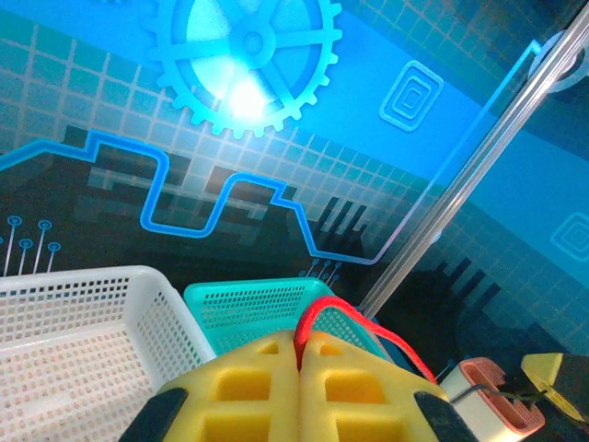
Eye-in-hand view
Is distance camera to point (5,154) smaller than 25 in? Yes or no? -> Yes
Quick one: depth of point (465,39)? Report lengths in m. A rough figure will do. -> 0.65 m
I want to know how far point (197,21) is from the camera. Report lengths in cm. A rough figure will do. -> 47 cm
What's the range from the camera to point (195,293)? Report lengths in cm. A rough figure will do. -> 61 cm
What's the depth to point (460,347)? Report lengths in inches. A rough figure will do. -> 32 in
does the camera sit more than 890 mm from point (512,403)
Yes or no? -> No
